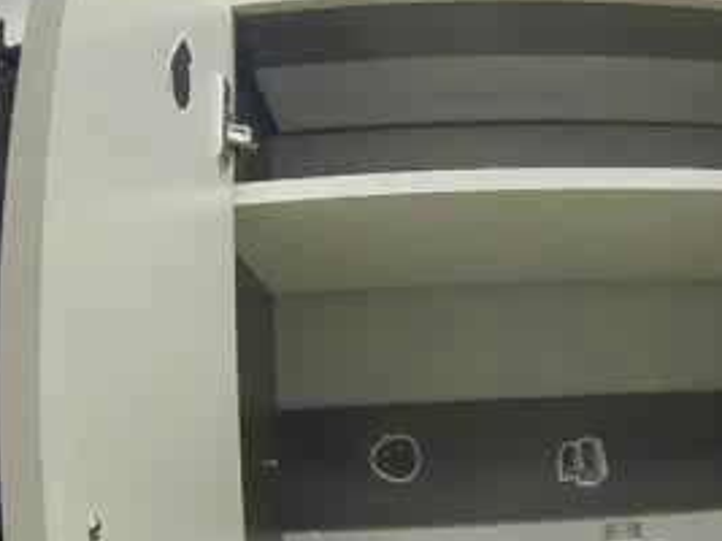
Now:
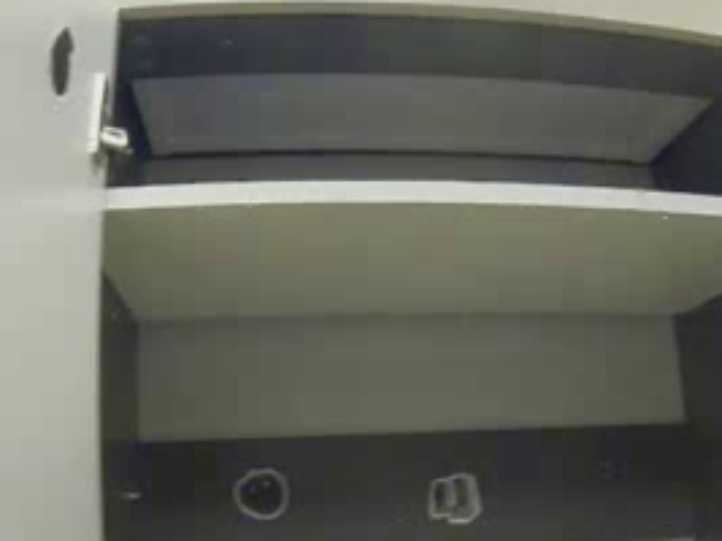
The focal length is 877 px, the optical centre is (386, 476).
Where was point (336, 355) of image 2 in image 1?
[454, 309]
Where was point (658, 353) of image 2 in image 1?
out of view
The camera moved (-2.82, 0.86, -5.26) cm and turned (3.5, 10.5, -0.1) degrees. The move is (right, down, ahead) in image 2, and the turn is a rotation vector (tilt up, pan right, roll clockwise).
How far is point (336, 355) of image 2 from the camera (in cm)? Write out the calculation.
In image 1: (454, 309)
Lens distortion: too large to triangulate
Depth ≈ 72.0 cm
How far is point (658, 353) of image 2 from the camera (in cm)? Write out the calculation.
In image 1: out of view, so can't triangulate
Depth ≈ 77.1 cm
